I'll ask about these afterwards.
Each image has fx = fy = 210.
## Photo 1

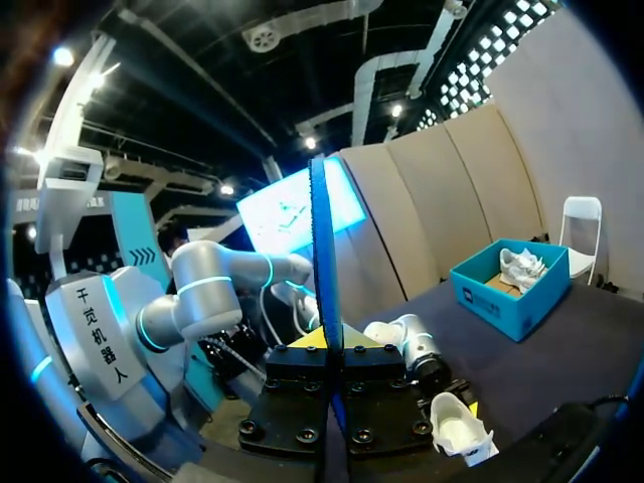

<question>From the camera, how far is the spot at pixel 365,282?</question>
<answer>2.05 meters.</answer>
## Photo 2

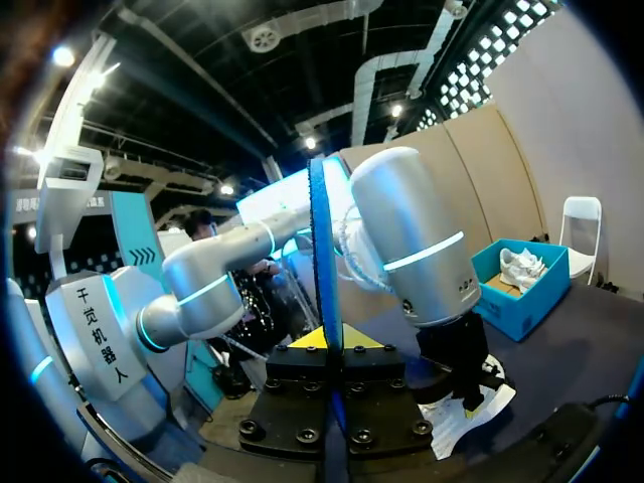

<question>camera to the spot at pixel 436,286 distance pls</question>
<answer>0.18 meters.</answer>
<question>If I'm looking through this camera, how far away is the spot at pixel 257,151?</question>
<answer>4.59 meters.</answer>
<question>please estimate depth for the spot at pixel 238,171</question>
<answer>5.22 meters.</answer>
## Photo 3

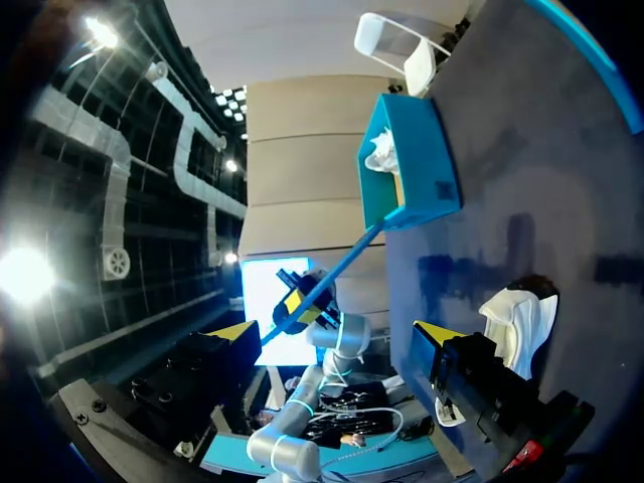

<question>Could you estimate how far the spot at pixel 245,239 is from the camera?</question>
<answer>2.01 meters.</answer>
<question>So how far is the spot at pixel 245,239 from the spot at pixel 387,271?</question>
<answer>1.58 meters.</answer>
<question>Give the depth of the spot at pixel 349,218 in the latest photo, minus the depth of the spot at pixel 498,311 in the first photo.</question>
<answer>1.76 meters.</answer>
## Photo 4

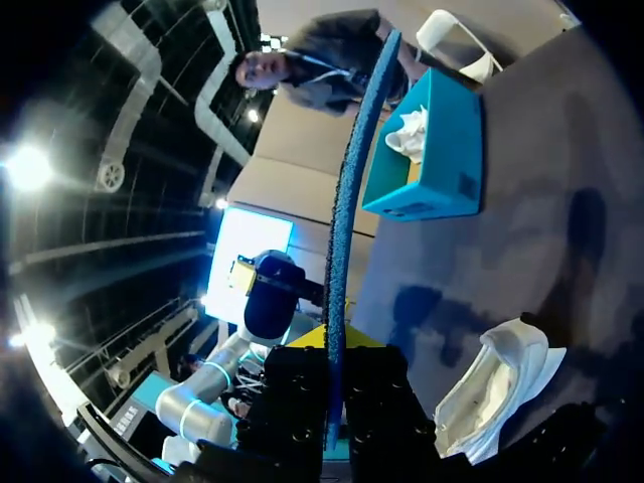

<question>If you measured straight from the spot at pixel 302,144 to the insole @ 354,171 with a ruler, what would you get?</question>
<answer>2.33 meters.</answer>
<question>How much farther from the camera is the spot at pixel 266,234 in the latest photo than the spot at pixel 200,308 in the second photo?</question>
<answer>1.45 meters.</answer>
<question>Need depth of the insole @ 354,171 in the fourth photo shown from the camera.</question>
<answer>0.07 meters.</answer>
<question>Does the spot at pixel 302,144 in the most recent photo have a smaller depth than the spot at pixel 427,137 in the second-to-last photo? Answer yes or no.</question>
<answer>No.</answer>
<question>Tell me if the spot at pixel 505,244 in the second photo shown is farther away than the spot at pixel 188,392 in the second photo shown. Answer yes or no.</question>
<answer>No.</answer>
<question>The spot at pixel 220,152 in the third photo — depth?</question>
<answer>5.03 meters.</answer>
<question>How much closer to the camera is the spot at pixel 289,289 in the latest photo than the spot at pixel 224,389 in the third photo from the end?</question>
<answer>1.62 meters.</answer>
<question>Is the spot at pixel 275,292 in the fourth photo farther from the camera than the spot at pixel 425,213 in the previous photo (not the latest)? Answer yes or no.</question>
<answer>No.</answer>
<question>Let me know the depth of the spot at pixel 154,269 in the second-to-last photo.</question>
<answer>3.10 meters.</answer>
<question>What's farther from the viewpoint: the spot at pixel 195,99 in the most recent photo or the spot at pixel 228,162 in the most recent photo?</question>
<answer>The spot at pixel 228,162 in the most recent photo.</answer>
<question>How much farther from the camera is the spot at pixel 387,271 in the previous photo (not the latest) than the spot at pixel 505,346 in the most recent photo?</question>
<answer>0.85 meters.</answer>
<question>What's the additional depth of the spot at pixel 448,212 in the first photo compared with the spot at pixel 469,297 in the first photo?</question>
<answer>1.58 meters.</answer>
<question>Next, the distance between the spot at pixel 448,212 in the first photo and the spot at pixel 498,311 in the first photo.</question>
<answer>2.02 meters.</answer>
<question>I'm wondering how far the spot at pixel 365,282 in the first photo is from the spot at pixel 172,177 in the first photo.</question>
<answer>4.86 meters.</answer>
